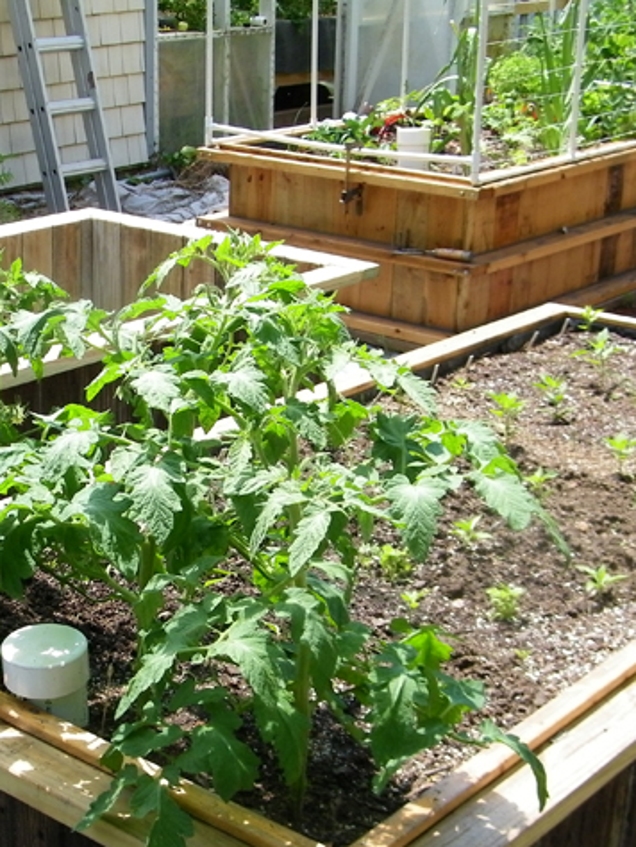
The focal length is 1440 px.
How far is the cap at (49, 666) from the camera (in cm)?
196.5
